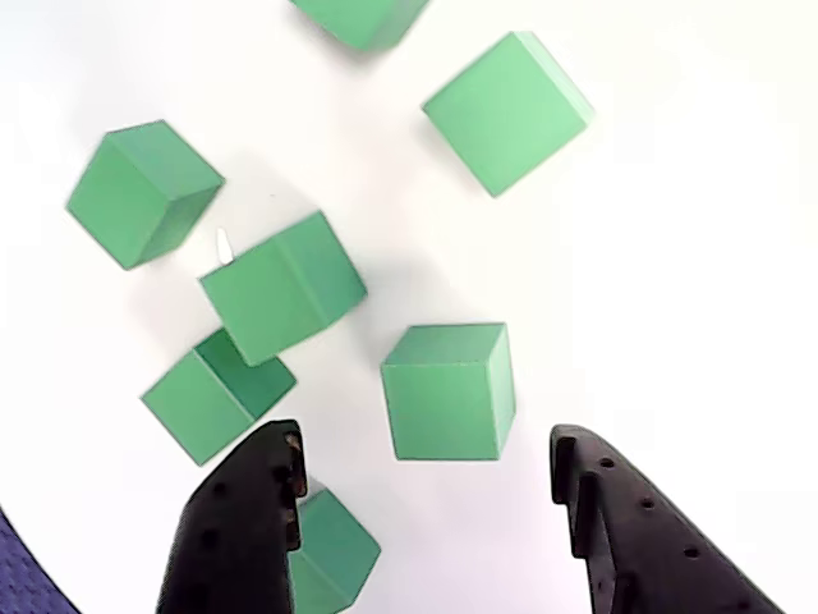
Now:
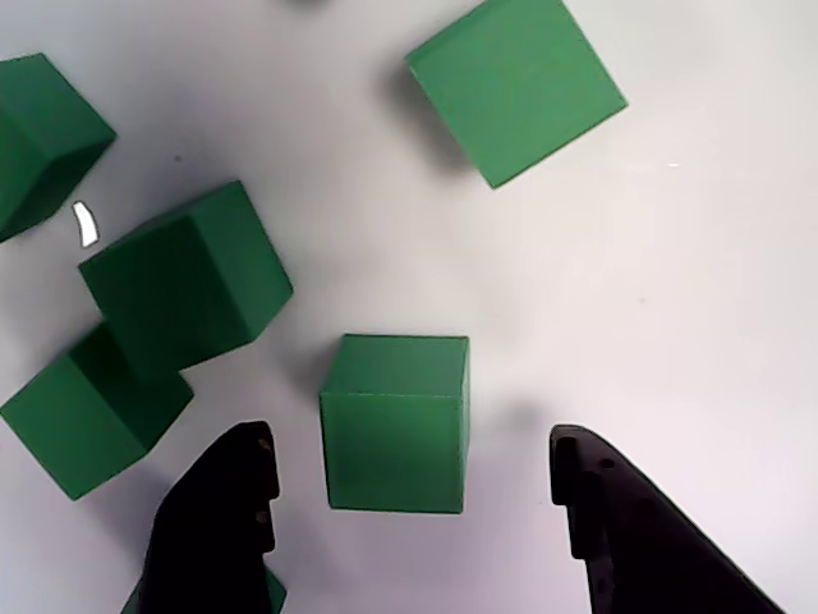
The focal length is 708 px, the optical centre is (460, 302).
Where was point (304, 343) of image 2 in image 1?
[379, 333]
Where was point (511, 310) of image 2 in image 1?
[533, 299]
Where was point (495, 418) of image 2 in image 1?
[530, 389]
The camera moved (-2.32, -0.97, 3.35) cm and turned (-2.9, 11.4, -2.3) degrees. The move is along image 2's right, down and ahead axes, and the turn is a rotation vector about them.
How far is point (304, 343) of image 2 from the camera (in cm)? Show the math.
In image 1: (379, 333)
Lens distortion: small
Without the rotation = (379, 333) rotated by (2.9, -11.4, 2.3) degrees = (231, 291)
Shift in x = 231 - 304 = -73 px
Pixels from centre = 231 - 460 = -229 px
Depth = (focal length * move right - pixels from centre * move ahead) / shift = (708 * (-2.32) - (-229) * 3.35) / (-73) = (-1642.56 - (-767.15)) / (-73) = -875.41 / (-73) = 12.0 cm
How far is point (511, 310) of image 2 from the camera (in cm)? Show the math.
In image 1: (533, 299)
Lens distortion: small
Without the rotation = (533, 299) rotated by (2.9, -11.4, 2.3) degrees = (392, 263)
Shift in x = 392 - 511 = -119 px
Pixels from centre = 392 - 460 = -68 px
Depth = (focal length * move right - pixels from centre * move ahead) / shift = (708 * (-2.32) - (-68) * 3.35) / (-119) = (-1642.56 - (-227.8)) / (-119) = -1414.76 / (-119) = 11.9 cm
